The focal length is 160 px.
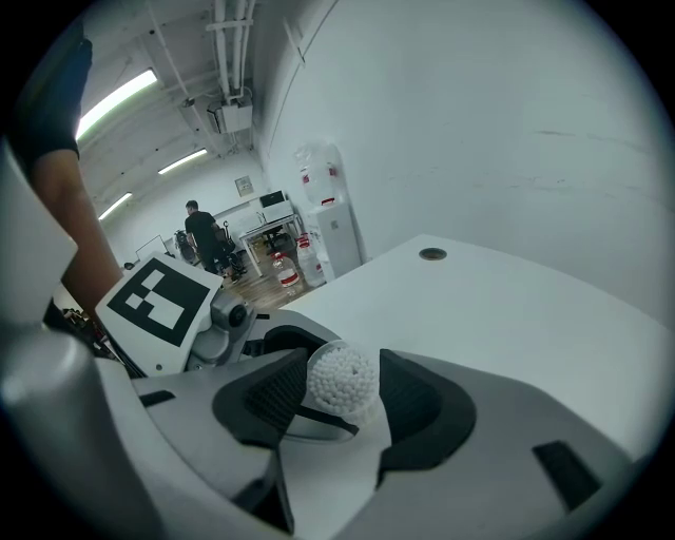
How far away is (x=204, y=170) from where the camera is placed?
10.656 feet

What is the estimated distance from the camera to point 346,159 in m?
0.946

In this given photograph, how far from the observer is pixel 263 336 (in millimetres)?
122

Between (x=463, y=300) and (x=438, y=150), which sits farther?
(x=438, y=150)

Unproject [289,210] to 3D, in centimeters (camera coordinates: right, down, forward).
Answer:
(-82.9, -100.1, 245.5)

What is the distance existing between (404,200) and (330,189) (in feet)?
1.968

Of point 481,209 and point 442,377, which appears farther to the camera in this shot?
point 481,209

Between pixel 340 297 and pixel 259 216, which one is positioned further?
pixel 259 216

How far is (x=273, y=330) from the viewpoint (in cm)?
13.3

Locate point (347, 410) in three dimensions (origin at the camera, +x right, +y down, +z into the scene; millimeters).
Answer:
(5, 95, 89)

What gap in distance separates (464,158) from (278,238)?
469.8 centimetres

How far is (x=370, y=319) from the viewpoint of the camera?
0.257 m

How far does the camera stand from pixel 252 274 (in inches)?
111.41

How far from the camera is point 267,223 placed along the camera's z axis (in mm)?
2416

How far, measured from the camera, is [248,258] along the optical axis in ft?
12.685

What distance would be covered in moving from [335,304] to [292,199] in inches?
107.75

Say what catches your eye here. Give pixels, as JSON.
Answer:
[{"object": "clear round plastic lid", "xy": [367, 403]}]

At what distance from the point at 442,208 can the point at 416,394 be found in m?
0.718
